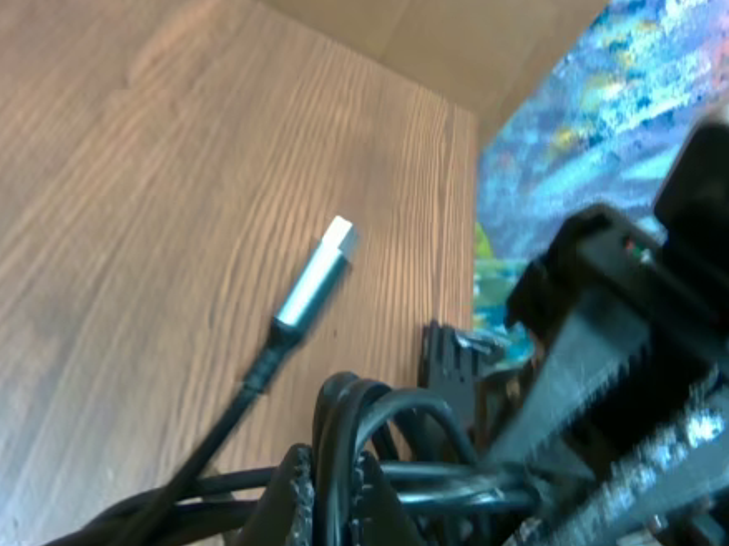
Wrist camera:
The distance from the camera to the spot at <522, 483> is 12.8 cm.
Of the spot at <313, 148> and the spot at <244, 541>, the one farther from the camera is the spot at <313, 148>.
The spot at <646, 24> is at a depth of 70.8 cm.
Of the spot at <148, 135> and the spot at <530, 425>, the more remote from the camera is the spot at <148, 135>.
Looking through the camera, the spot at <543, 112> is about 82.5 cm away.
